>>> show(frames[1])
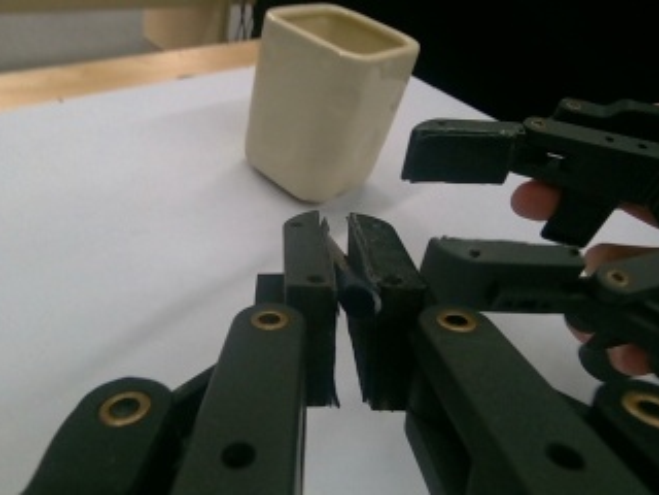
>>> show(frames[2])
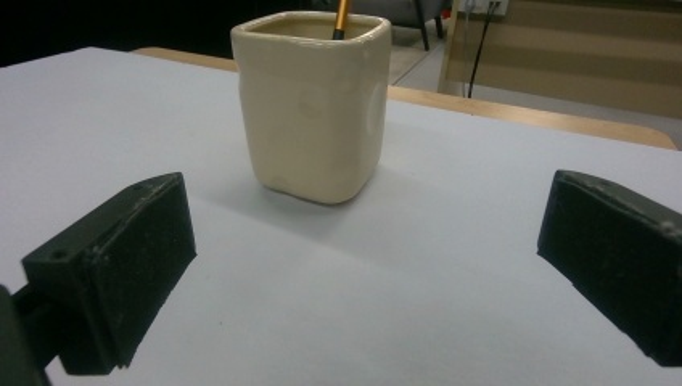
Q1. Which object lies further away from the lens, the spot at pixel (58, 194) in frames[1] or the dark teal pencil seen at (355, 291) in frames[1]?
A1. My answer is the spot at pixel (58, 194) in frames[1].

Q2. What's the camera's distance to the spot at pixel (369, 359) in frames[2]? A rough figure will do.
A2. 157 mm or so.

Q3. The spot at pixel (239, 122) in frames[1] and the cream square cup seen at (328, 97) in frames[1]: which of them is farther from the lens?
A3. The spot at pixel (239, 122) in frames[1], I'd say.

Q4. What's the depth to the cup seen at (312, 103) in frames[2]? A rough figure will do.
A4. 195 mm.

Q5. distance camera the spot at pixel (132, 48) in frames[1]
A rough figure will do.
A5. Depth: 2109 mm.

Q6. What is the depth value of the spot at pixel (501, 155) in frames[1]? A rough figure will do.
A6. Close to 165 mm.

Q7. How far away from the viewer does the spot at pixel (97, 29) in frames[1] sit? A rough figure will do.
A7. Estimated at 2029 mm.

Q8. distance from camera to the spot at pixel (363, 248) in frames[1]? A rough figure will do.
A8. 96 mm, roughly.

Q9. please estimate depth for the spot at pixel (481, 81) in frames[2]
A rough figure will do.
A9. Looks like 1438 mm.

